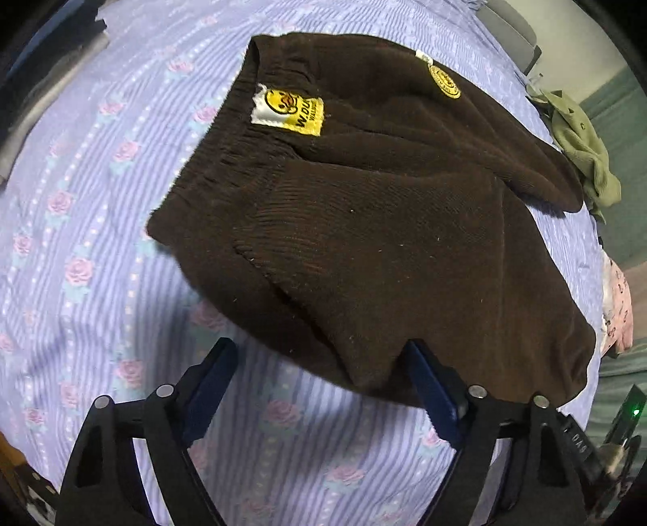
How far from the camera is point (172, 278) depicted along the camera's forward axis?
11.0 centimetres

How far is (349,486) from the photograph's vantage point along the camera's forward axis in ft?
0.364

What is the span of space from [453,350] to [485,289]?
39 millimetres

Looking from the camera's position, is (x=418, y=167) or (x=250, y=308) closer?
(x=250, y=308)

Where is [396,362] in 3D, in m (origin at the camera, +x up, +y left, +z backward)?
(-0.038, -0.033, -0.100)

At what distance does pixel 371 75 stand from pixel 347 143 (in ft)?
0.260

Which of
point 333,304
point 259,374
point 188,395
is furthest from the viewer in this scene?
point 259,374

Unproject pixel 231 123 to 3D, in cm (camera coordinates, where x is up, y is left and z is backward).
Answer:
(8.0, 4.7, -10.9)

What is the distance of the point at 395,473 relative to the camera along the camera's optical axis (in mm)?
115

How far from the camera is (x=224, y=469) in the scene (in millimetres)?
100

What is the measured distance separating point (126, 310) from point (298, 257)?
0.098m

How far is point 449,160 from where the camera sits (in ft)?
0.406

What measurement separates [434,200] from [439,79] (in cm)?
14.2

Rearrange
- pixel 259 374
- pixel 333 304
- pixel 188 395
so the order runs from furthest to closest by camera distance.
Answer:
pixel 259 374 → pixel 333 304 → pixel 188 395

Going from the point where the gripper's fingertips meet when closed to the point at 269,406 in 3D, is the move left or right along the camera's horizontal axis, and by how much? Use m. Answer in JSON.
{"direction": "left", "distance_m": 0.025}

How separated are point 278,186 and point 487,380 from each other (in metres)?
0.159

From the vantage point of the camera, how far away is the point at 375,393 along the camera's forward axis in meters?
0.108

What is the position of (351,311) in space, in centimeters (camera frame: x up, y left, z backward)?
(-1.4, -1.2, -9.4)

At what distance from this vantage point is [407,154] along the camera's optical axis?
117 mm

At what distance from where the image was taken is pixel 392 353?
99 millimetres

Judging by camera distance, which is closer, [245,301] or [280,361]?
[245,301]

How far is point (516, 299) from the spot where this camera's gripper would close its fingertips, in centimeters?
14.8

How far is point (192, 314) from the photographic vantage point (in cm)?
11.0

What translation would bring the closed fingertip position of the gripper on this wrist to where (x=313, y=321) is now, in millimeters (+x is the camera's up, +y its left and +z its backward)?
(16, 2, 33)

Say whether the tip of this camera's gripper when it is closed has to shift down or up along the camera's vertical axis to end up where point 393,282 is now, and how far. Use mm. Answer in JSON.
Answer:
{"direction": "up", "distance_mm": 32}

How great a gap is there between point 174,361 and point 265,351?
0.158ft
